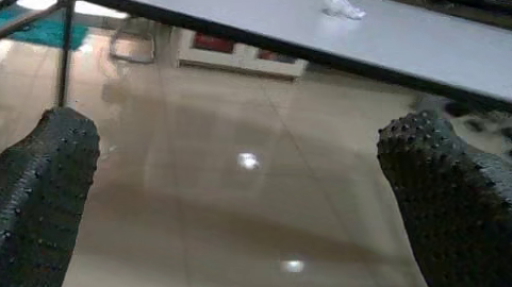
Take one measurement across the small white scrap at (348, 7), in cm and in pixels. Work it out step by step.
Real size ≈ 9.5 cm
Endpoints: (323, 3), (364, 11)
Apparent size = √((364 - 323)² + (11 - 3)²) = 42 px
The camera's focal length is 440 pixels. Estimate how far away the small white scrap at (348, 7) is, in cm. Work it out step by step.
Distance from the camera = focal length · real size / apparent size = 440 · 9.5 / 42 = 99.5 cm
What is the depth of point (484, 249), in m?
0.07
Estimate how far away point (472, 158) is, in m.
0.07
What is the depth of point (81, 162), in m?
0.09
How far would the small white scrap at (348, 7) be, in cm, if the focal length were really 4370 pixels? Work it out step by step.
Distance from the camera = focal length · real size / apparent size = 4370 · 9.5 / 42 = 988.5 cm
